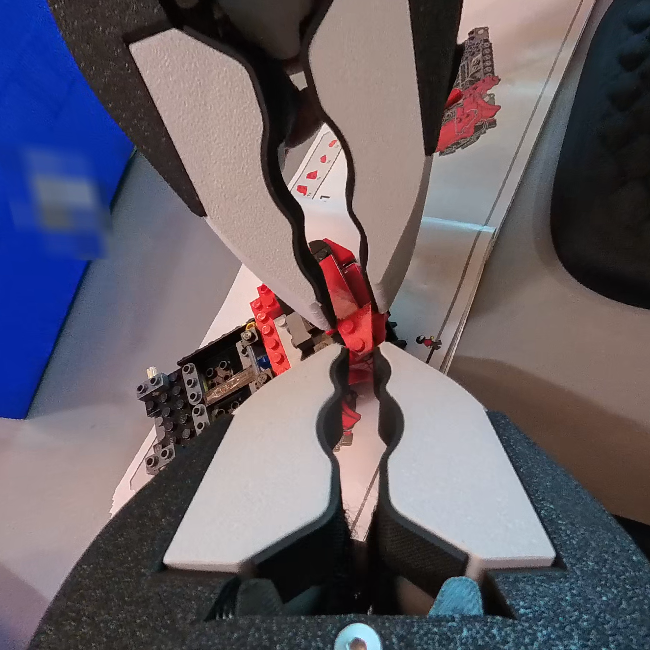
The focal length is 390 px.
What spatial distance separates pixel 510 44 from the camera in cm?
23.4

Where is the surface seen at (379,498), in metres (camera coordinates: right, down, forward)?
(0.011, 0.033, 0.071)

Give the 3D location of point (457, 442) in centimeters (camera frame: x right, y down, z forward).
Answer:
(2.9, 2.6, 8.1)

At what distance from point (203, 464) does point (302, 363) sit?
0.042 meters

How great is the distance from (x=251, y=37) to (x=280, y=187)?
0.135 ft

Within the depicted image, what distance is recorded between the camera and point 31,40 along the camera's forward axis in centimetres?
25.9

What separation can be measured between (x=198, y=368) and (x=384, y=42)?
157mm

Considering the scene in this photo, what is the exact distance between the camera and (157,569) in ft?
0.201

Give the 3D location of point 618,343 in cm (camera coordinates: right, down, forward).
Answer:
(11.2, 0.8, 14.2)

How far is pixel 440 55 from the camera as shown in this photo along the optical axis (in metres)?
0.105

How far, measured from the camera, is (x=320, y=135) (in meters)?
0.262

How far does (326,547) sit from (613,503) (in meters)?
0.112

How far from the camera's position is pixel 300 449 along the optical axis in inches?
3.26

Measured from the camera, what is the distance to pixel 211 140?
0.116m

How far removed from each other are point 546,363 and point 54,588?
24.9 centimetres

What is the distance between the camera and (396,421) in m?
0.092

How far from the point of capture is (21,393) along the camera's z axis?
248mm
